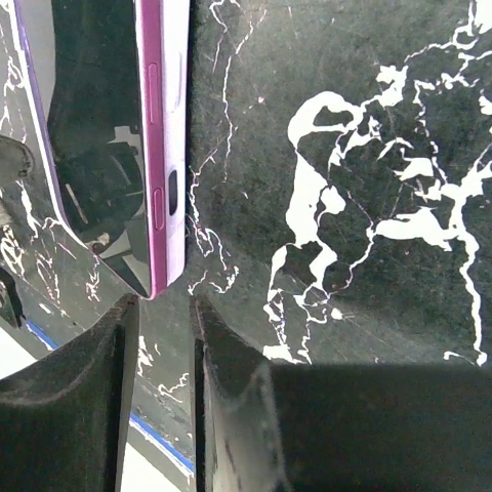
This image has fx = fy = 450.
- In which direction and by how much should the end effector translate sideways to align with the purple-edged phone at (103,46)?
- left 0.7 in
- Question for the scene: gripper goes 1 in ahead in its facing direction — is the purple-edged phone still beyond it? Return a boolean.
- true
